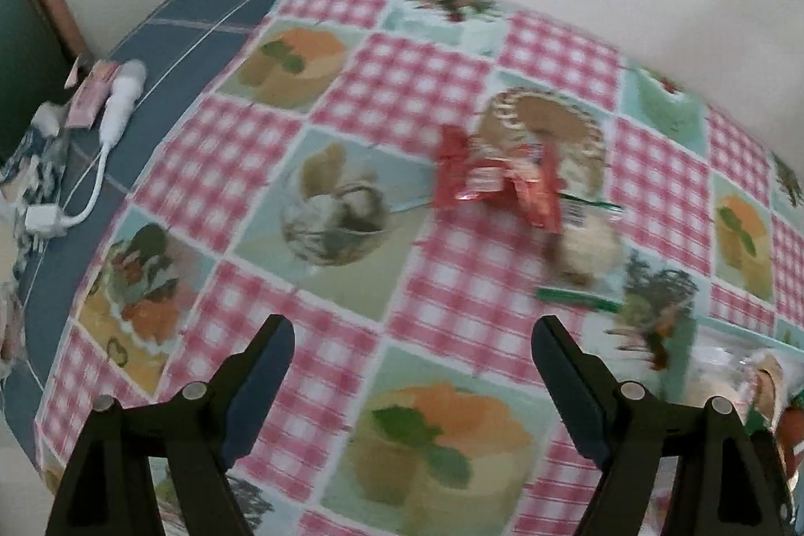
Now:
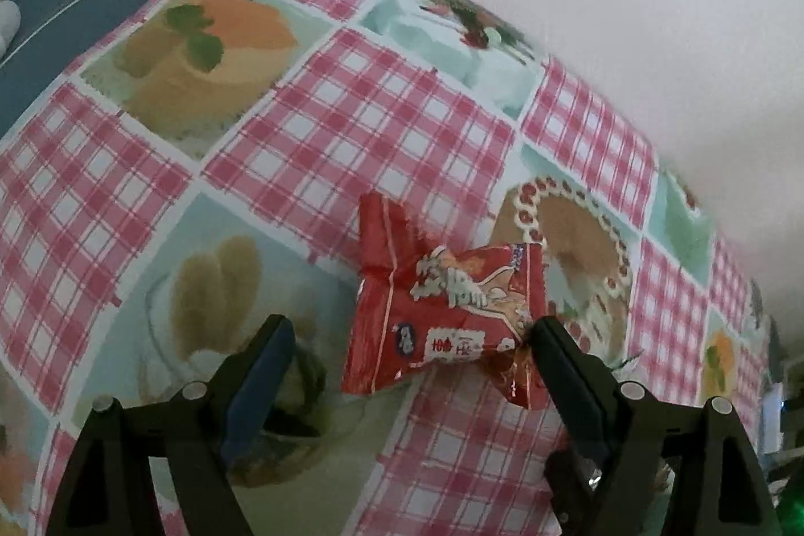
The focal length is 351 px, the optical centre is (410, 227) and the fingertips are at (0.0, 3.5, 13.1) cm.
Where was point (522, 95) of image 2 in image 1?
[494, 42]
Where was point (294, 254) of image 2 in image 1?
[363, 146]
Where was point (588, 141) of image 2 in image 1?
[551, 58]
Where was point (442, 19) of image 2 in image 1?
[432, 11]
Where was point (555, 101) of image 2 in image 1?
[520, 40]
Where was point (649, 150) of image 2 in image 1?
[613, 54]
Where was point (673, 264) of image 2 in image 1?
[656, 135]
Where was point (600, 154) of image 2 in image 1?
[563, 65]
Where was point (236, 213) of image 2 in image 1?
[330, 134]
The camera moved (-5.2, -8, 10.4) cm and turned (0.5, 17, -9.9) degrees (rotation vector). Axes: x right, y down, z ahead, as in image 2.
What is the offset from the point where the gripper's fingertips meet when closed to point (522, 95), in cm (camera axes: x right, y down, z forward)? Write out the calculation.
Same point in image 1: (494, 42)
Lens distortion: too large to triangulate
Depth ≈ 20.1 cm
Right of the camera ≈ 7.0 cm
Down from the camera ≈ -8.3 cm
Offset = (right, down, depth) - fingertips = (7.0, -8.3, 20.1) - (0.0, 3.5, 13.1) = (7.0, -11.8, 7.0) cm
Between the fingers? no
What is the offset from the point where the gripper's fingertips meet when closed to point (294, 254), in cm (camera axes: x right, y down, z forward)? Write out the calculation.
Same point in image 1: (363, 146)
Lens distortion: small
Corrected for the turn = (363, 146) rotated by (-0.5, -17, 9.9) degrees = (266, 126)
Shift in y = 126 - 254 = -128 px
Pixels from centre = 126 - 227 = -101 px
Depth = (focal length * move down - pixels from centre * move ahead) / shift = (351 * (-8) - (-101) * 10.4) / (-128) = (-2808 - (-1050.4)) / (-128) = -1757.6 / (-128) = 13.7 cm
Right of the camera = (x - centre x) * depth / focal length = (294 - 410) * 13.7 / 351 = -4.5 cm
Down from the camera = (y - centre y) * depth / focal length = (254 - 227) * 13.7 / 351 = 1.1 cm
Offset = (right, down, depth) - fingertips = (-4.5, 1.1, 13.7) - (0.0, 3.5, 13.1) = (-4.5, -2.4, 0.6) cm
Between the fingers? no
